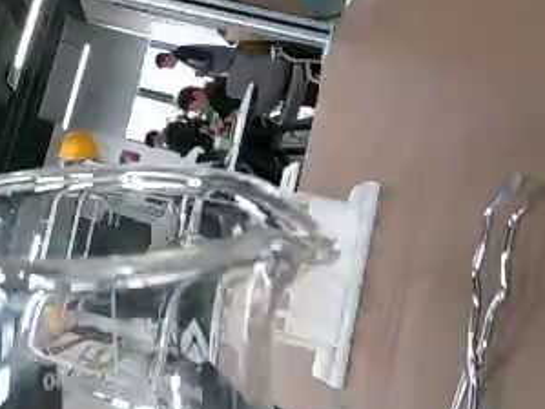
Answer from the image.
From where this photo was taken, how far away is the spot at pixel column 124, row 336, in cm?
11.5
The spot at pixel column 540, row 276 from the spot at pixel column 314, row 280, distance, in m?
0.386
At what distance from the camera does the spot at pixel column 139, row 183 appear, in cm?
16.6
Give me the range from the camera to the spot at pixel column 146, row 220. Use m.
0.163
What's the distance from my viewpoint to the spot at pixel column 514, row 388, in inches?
16.9
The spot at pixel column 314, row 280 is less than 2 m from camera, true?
Yes
